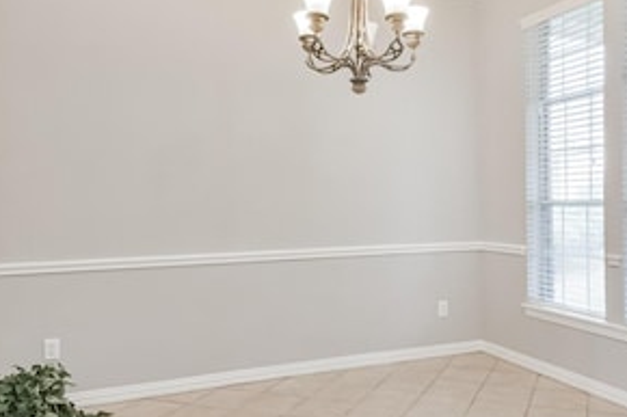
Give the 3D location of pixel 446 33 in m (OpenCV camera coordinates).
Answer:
(1.01, -1.32, 4.58)

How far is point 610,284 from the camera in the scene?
345 cm

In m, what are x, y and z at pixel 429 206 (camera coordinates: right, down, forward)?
(0.87, -0.02, 4.54)

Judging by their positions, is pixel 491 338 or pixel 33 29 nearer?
pixel 33 29

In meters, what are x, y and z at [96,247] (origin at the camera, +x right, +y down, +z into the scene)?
(-1.25, 0.23, 3.74)

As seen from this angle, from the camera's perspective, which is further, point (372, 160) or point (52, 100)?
point (372, 160)

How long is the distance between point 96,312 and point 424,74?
275 centimetres

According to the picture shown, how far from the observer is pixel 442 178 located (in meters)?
4.58

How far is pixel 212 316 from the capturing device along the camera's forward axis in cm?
398

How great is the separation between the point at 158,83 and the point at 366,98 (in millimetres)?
1413

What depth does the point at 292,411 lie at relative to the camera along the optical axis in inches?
138

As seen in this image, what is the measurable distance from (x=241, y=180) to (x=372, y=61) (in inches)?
66.0

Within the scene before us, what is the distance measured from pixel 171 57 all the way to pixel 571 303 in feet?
9.65

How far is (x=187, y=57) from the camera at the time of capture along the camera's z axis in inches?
154

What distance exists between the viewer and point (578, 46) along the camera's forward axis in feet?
12.2

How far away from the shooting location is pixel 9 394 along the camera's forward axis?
10.6 ft

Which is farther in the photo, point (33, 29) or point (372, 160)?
point (372, 160)

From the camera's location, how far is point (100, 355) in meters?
3.74

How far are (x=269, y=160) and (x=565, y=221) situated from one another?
197 cm

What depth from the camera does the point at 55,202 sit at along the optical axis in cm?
366

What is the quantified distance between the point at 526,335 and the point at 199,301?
7.30 feet
